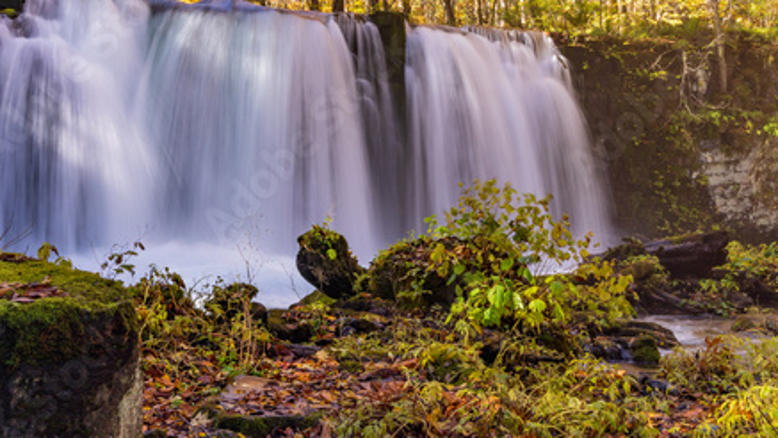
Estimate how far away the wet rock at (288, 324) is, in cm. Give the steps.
Edges: (267, 318), (315, 334)
True span ≈ 38.7 cm
Span in the image = √((315 − 267)² + (334 − 318)²) = 51 px
Focal length ≈ 630 px
Depth = focal length × true span ÷ span in the image = 630 × 38.7 ÷ 51 = 478.1 cm
